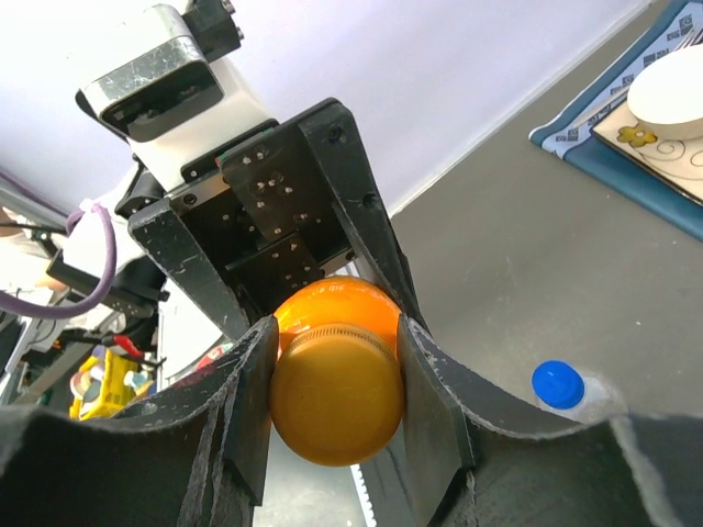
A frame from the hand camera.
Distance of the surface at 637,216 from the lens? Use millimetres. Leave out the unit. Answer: 535
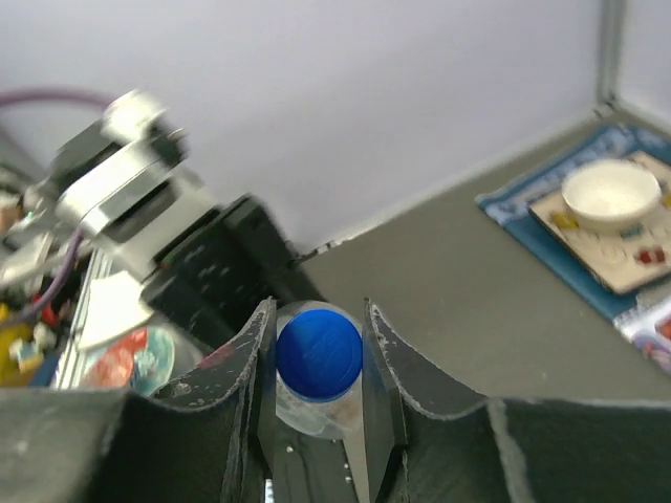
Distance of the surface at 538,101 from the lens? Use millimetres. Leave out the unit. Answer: 813
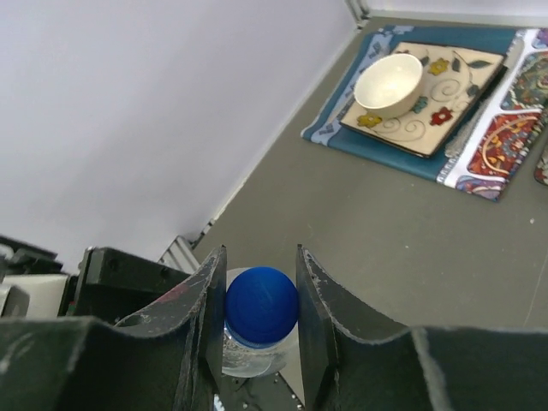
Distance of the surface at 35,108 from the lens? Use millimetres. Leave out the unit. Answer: 564
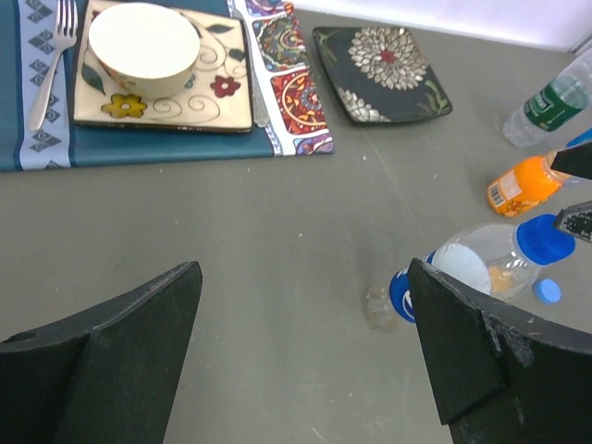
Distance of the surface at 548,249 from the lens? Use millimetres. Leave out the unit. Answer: 219
